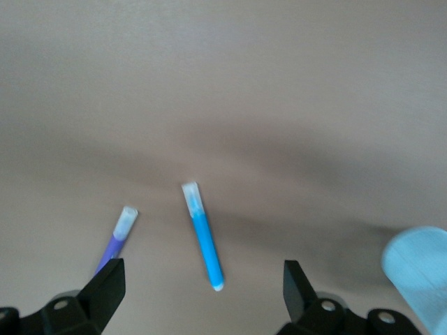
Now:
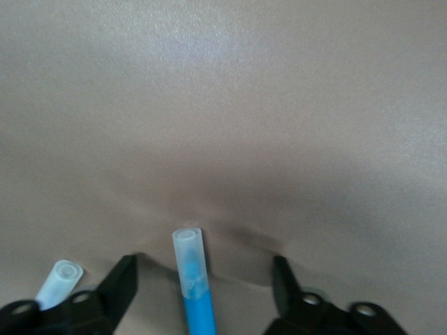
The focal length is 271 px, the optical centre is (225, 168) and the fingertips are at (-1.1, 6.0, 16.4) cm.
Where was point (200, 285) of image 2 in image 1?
[199, 210]
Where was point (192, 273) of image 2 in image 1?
[194, 205]
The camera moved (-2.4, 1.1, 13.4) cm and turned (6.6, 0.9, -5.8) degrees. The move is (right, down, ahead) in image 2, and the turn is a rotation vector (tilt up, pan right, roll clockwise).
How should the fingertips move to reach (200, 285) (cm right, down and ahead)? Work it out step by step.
Match in image 1: (199, 210)
Lens distortion: small
Without the rotation = (199, 210) rotated by (-6.6, -0.9, 5.8) degrees = (188, 240)
Parallax in y = 240 − 285 = -45 px
Pixels from centre = 240 − 168 = 72 px
Depth = (focal length × move down − pixels from centre × move ahead) / parallax = (271 × 1.1 − 72 × 13.4) / (-45) = (298.1 − 964.8) / (-45) = -666.7 / (-45) = 14.8 cm
Right of the camera = (x − centre x) × depth / focal length = (200 − 225) × 14.8 / 271 = -1.4 cm
Down from the camera = (y − centre y) × depth / focal length = (285 − 168) × 14.8 / 271 = 6.4 cm
From the fingertips = (right, down, depth) − fingertips = (-1.4, 6.4, 14.8) − (-1.1, 6.0, 16.4) = (-0.3, 0.4, -1.6) cm
Between the fingers? yes
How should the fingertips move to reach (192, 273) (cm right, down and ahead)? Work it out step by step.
Match in image 1: (194, 205)
Lens distortion: small
Without the rotation = (194, 205) rotated by (-6.6, -0.9, 5.8) degrees = (184, 234)
Parallax in y = 234 − 273 = -39 px
Pixels from centre = 234 − 168 = 66 px
Depth = (focal length × move down − pixels from centre × move ahead) / parallax = (271 × 1.1 − 66 × 13.4) / (-39) = (298.1 − 884.4) / (-39) = -586.3 / (-39) = 15.0 cm
Right of the camera = (x − centre x) × depth / focal length = (192 − 225) × 15.0 / 271 = -1.8 cm
Down from the camera = (y − centre y) × depth / focal length = (273 − 168) × 15.0 / 271 = 5.8 cm
From the fingertips = (right, down, depth) − fingertips = (-1.8, 5.8, 15.0) − (-1.1, 6.0, 16.4) = (-0.7, -0.2, -1.4) cm
Between the fingers? yes
